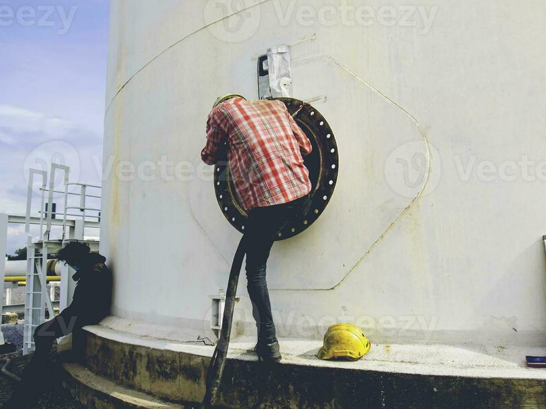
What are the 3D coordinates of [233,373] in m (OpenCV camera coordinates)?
(-0.27, 1.15, 3.35)

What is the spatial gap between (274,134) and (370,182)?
2.56ft

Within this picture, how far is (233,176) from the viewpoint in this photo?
3.30 meters

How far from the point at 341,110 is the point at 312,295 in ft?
4.54

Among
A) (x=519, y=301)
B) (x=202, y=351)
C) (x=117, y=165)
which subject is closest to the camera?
(x=519, y=301)

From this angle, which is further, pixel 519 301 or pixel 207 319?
pixel 207 319

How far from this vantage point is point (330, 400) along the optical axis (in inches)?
117

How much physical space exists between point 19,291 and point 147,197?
14720mm

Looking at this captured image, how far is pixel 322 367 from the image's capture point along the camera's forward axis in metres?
3.02

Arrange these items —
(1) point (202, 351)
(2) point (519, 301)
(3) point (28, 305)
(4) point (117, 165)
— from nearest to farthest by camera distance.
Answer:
(2) point (519, 301), (1) point (202, 351), (4) point (117, 165), (3) point (28, 305)

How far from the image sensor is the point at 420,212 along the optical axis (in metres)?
3.29

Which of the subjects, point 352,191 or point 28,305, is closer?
point 352,191

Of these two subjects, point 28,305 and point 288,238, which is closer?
point 288,238

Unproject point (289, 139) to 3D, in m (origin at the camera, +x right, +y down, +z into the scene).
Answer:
(0.11, -0.45, 3.31)

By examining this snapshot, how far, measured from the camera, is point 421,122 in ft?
11.0

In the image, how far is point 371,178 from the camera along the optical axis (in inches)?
136

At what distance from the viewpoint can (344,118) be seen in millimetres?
3587

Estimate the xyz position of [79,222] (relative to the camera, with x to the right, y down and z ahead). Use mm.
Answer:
(-3052, 280, 7677)

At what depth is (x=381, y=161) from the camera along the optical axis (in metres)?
3.41

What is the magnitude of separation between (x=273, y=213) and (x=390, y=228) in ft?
2.76

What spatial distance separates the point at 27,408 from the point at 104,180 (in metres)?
2.68

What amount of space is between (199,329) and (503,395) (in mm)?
2348

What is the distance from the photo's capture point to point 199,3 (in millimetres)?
4505
